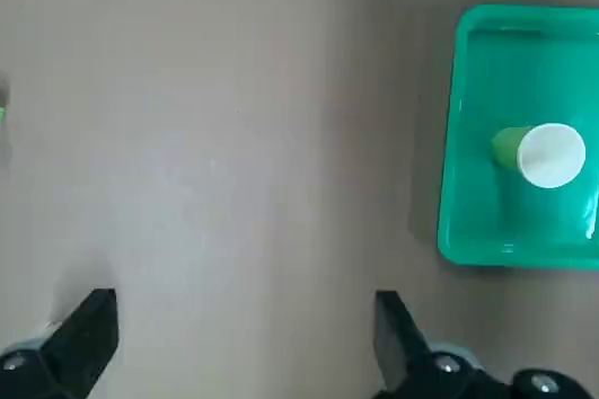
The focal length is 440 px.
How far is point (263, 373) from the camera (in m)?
0.623
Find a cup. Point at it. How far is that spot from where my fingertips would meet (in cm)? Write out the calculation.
Where the fingertips would meet: at (248, 296), depth ≈ 15.6 cm
Cup: at (546, 152), depth ≈ 48.8 cm
Ahead = object depth - fingertip depth = 48.8 - 15.6 = 33.2 cm
Right of the fingertips ≈ 31.7 cm
Down from the fingertips ≈ -5.3 cm
Total distance = sqrt(ahead^2 + right^2 + down^2) = sqrt(33.2^2 + 31.7^2 + (-5.3)^2) = 46.2 cm
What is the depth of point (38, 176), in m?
0.591
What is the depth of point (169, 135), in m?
0.583
